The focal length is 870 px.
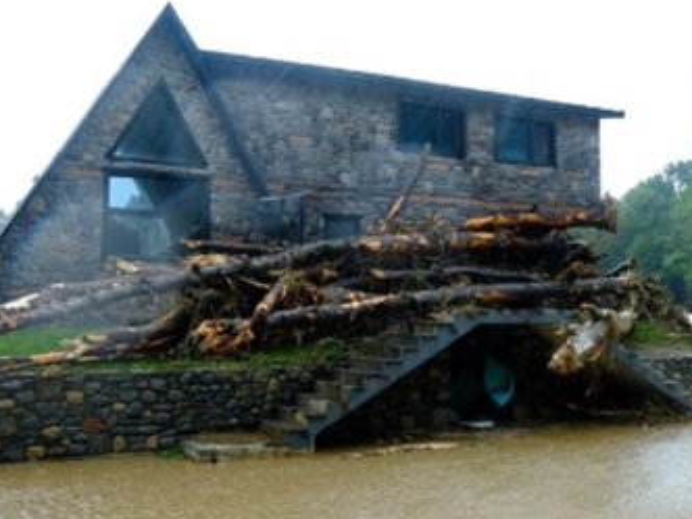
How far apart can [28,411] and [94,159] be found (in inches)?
269

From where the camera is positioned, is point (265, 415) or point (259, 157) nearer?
point (265, 415)

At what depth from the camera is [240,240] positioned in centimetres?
1936

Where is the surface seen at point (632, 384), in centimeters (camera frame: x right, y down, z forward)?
(550, 241, 1626)

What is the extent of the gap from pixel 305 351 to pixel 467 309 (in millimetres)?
2926

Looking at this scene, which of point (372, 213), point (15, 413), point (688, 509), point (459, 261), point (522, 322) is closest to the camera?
point (688, 509)

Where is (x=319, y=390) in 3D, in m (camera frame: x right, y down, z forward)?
(-0.40, 2.10, 14.11)

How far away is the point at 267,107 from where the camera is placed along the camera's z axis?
20457mm

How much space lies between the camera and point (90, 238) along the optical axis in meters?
18.0

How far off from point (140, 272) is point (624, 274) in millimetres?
10978

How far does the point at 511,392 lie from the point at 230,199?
7.46 m

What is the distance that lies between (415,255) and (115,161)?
20.9 feet

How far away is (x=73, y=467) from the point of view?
12.2 meters

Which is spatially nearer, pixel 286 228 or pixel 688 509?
pixel 688 509

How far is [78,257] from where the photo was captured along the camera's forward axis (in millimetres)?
17885

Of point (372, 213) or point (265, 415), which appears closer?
point (265, 415)

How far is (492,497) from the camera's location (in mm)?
9740

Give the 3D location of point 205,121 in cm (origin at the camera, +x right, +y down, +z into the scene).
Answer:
(-300, -297, 1922)

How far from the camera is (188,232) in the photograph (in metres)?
19.2

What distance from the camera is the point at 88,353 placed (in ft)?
44.8

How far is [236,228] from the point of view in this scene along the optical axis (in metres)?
19.4

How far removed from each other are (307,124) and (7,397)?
10394mm

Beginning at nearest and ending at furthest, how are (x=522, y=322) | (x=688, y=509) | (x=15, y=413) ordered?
(x=688, y=509), (x=15, y=413), (x=522, y=322)
